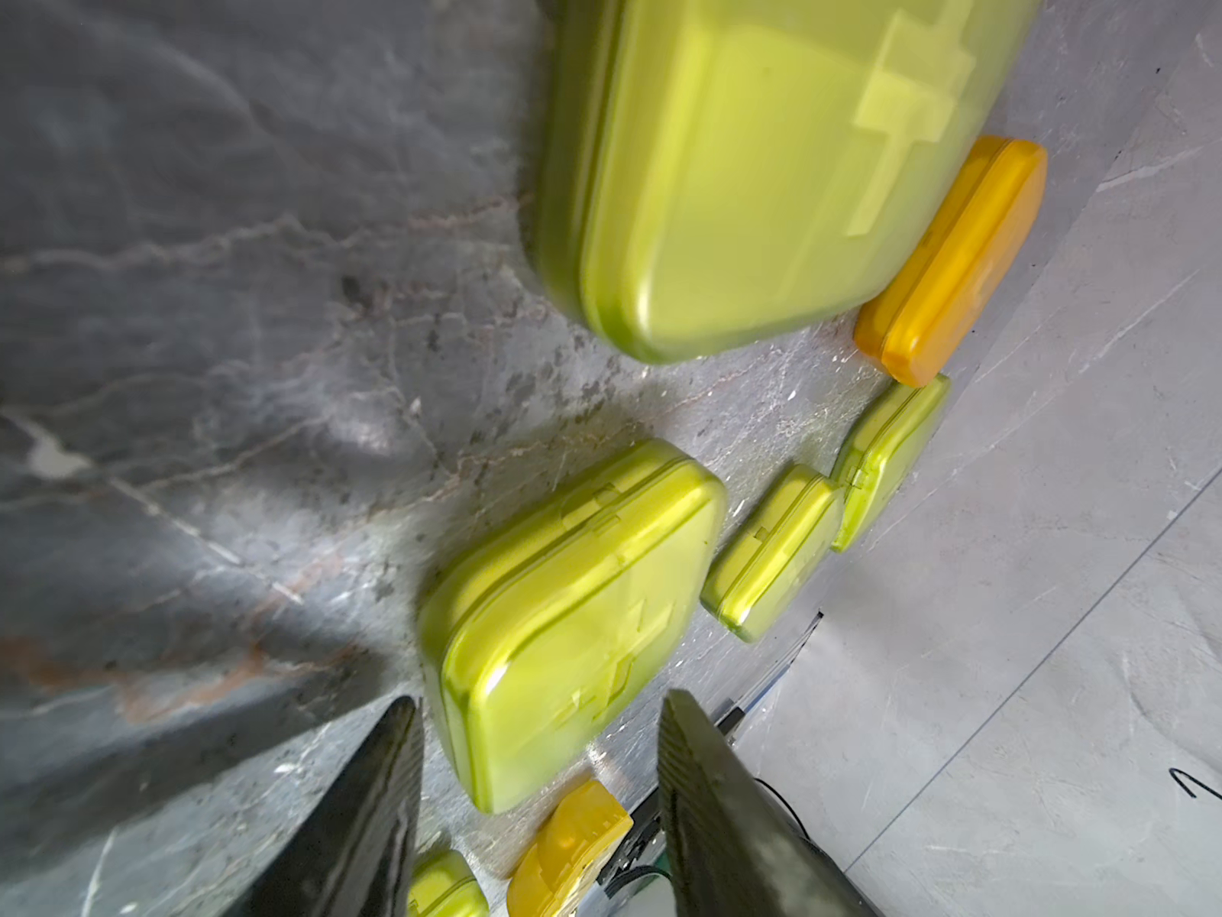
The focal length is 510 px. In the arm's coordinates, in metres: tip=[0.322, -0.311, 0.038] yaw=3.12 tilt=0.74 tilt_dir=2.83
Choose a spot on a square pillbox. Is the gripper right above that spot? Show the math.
Square pillbox: pixel (571, 619)
Going straight down, the gripper lands at: (531, 716)
Offset right in the image ≈ 0.011 m
Offset up in the image ≈ 0.018 m
Image right, in the arm's axes = (cos(yaw), sin(yaw)) = (cos(3.12), sin(3.12)) = (-1.000, 0.022)
Image up, in the arm's axes = (-sin(yaw), cos(yaw)) = (-0.022, -1.000)
Move = offset right × image right + offset up × image up = 0.011 × (-1.000, 0.022) + 0.018 × (-0.022, -1.000) = (-0.011, -0.018) m
New position = tip + move = (0.322, -0.311) + (-0.011, -0.018) = (0.311, -0.329) m
Distance to move = √((-0.011)² + (-0.018)²) = 0.021 m
Lined up (within 0.02 m)? 0.021 ≥ 0.02, so no
